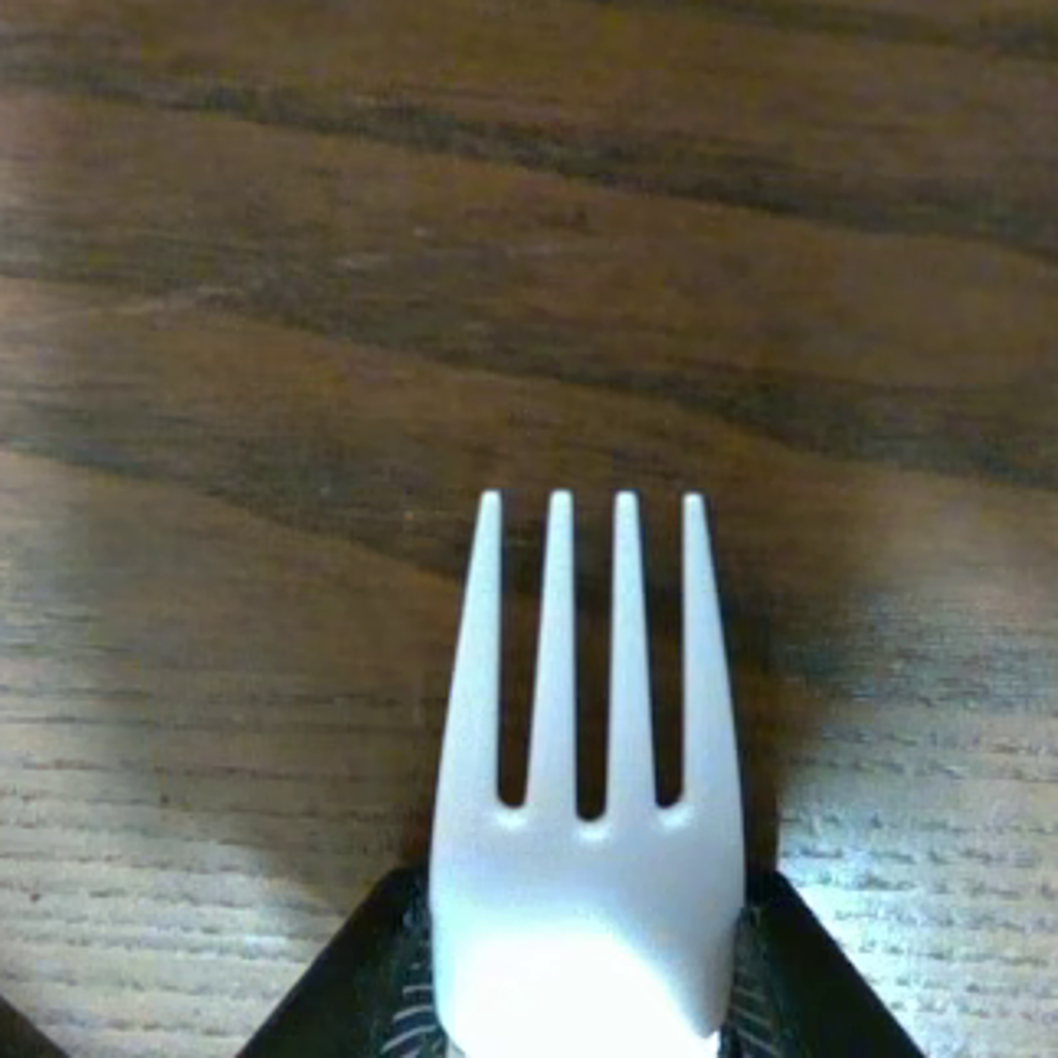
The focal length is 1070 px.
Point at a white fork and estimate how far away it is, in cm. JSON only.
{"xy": [584, 908], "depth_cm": 9.1}
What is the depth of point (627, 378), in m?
0.080
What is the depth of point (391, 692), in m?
0.089
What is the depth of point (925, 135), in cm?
7.4
